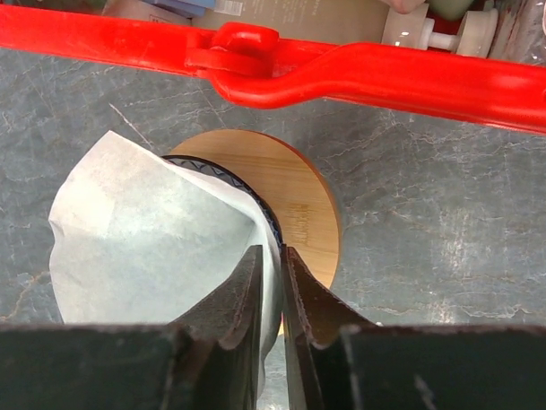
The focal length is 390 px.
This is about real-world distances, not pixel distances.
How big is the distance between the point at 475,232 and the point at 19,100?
0.488m

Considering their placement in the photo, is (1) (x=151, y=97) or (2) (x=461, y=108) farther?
(1) (x=151, y=97)

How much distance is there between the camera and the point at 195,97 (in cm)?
36.8

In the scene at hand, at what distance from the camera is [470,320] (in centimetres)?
31.8

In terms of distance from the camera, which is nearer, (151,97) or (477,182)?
(477,182)

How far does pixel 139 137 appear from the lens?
15.51 inches

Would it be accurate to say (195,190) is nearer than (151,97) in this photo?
Yes

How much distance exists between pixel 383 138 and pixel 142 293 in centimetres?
23.2

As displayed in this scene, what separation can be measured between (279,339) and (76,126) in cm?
30.8

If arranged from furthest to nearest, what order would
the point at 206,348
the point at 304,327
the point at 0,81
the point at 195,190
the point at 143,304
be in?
the point at 0,81 → the point at 143,304 → the point at 195,190 → the point at 304,327 → the point at 206,348

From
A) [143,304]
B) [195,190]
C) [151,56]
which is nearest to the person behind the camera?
[151,56]

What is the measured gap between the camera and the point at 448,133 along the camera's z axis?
0.305 metres

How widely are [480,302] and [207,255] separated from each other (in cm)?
25.7

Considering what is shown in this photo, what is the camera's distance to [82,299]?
16.8 cm

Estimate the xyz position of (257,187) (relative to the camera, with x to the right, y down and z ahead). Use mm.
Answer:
(-8, -9, 205)

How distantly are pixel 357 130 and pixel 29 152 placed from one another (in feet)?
1.211

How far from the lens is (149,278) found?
17.0 cm

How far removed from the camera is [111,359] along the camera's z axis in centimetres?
3.2

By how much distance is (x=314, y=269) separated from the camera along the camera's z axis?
0.202 meters

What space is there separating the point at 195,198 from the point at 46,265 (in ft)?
1.338

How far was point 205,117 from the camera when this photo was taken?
368mm

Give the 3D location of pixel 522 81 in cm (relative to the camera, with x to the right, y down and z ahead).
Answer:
(5.2, -2.6, 8.0)

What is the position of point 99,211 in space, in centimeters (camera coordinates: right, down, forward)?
(-7.1, 0.3, 15.8)
